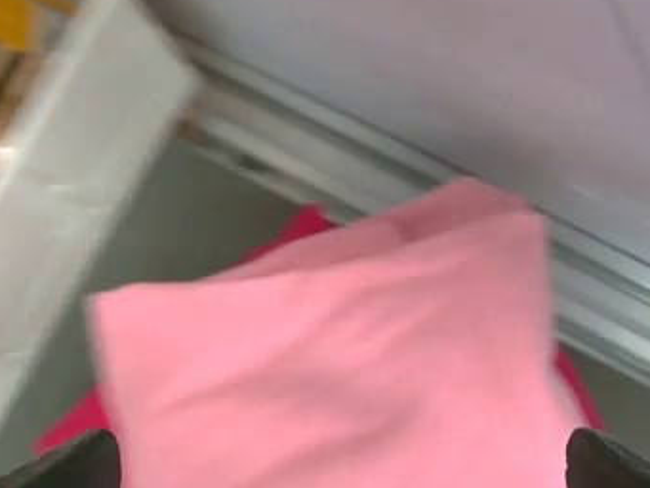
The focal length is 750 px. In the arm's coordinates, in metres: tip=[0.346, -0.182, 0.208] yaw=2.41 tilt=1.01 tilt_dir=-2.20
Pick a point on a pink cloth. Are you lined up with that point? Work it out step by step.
Pink cloth: at (345, 424)
Spot straight below the gripper: (400, 443)
Offset right in the picture ≈ -0.021 m
Offset up in the picture ≈ 0.007 m
Picture right, in the arm's axes = (cos(yaw), sin(yaw)) = (cos(2.41), sin(2.41)) = (-0.744, 0.668)
Picture up, in the arm's axes = (-sin(yaw), cos(yaw)) = (-0.668, -0.744)
Move = offset right * picture right + offset up * picture up = -0.021 * (-0.744, 0.668) + 0.007 * (-0.668, -0.744) = (0.011, -0.019) m
Goal = tip + move = (0.346, -0.182) + (0.011, -0.019) = (0.357, -0.201) m
Distance to move = sqrt(0.011^2 + (-0.019)^2) = 0.022 m
Lined up (within 0.02 m)? 0.022 >= 0.02, so no
